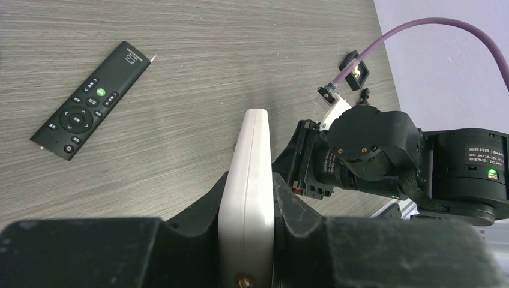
<question>What would the black remote measure tip to tip?
A: 14.9 cm
B: 28.9 cm
C: 56.0 cm</question>
<answer>A: 14.9 cm</answer>
